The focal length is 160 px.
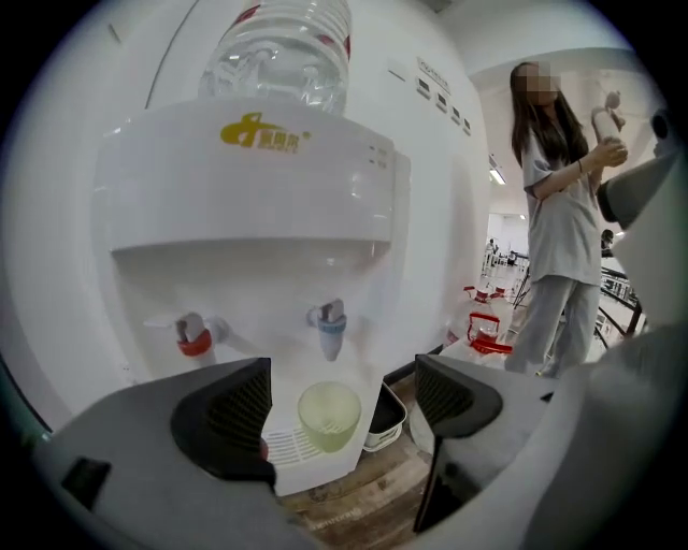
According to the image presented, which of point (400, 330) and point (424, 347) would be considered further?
point (424, 347)

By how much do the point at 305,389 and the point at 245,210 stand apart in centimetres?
23.4

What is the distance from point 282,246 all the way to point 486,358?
588 mm

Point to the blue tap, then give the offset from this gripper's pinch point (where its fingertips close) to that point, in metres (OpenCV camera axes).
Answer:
(329, 330), offset (-0.021, -0.008, 0.021)

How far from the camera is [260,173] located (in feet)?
0.308

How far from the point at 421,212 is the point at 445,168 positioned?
1.018 feet

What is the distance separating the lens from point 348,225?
0.443 ft

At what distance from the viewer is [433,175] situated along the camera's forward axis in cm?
58.7

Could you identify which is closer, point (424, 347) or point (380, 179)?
point (380, 179)

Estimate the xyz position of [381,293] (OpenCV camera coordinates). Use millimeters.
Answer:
(43, 22, 188)

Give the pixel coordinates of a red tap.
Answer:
(196, 336)

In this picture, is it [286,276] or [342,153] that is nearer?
[342,153]

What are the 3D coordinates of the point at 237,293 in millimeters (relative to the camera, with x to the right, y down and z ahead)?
(-102, 17, 137)

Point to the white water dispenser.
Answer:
[258,204]

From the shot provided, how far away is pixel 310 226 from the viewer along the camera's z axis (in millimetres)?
120

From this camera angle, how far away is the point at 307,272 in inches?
6.46

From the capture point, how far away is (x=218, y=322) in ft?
0.439

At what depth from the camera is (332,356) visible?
0.474 feet

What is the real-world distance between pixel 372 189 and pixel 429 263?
655mm

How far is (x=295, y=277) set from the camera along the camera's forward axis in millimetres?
160

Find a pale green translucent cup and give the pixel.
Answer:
(329, 414)
